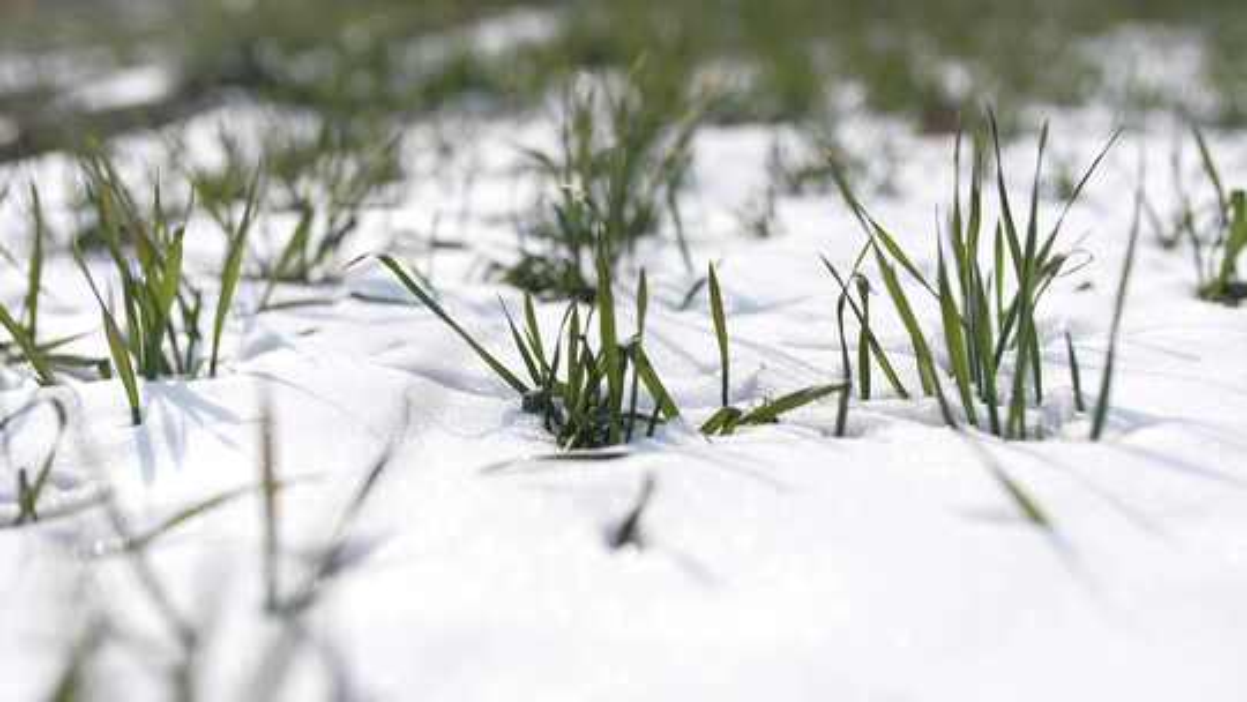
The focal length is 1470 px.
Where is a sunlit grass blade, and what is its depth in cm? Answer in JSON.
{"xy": [1116, 329], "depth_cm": 56.0}
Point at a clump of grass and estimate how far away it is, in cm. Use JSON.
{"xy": [977, 299], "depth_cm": 60.5}
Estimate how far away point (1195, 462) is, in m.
0.53
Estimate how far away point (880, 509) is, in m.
0.51
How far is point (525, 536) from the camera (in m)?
0.51
